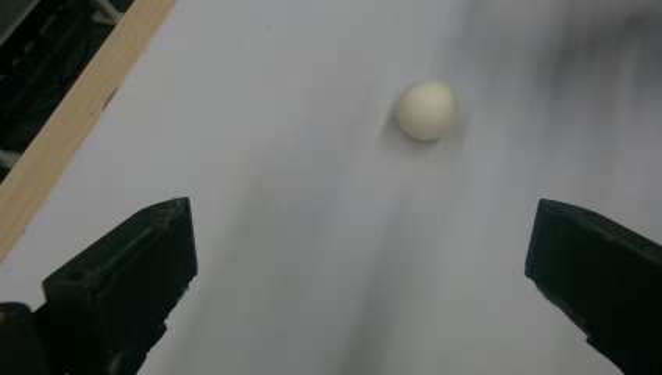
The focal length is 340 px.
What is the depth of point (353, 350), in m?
0.204
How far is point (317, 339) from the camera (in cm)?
21.1
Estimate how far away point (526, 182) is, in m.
0.222
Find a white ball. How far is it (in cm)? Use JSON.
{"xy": [427, 113], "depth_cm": 21.7}
